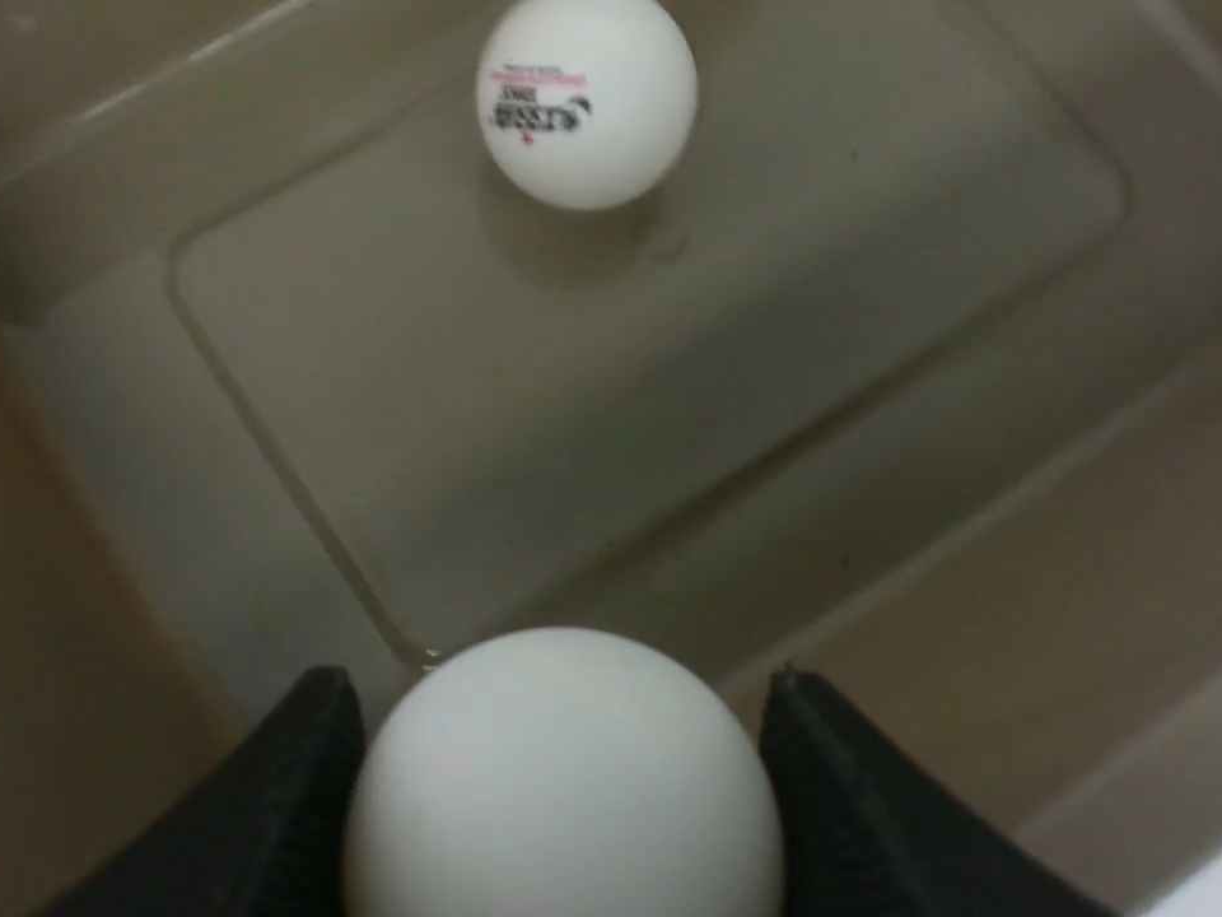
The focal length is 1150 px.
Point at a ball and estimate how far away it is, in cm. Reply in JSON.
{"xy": [564, 794], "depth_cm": 9.5}
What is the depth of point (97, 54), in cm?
22.8
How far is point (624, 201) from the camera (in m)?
0.24
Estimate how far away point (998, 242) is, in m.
0.24
